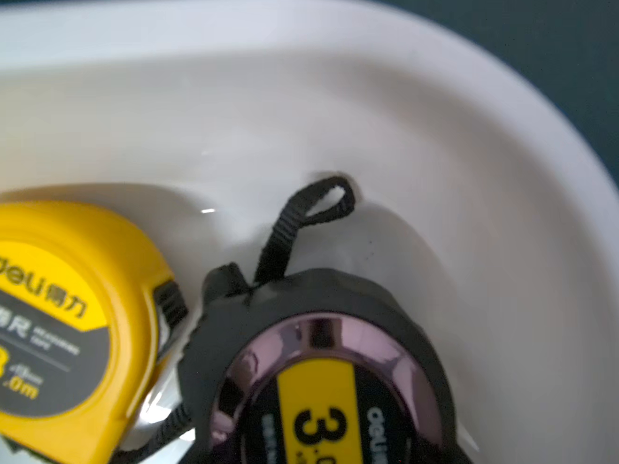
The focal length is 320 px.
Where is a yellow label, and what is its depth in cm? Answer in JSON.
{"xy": [317, 385], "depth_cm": 6.4}
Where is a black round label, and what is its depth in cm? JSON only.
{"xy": [26, 364], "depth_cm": 7.2}
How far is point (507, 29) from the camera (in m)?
0.103
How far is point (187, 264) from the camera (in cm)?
9.5
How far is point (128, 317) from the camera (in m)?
0.073
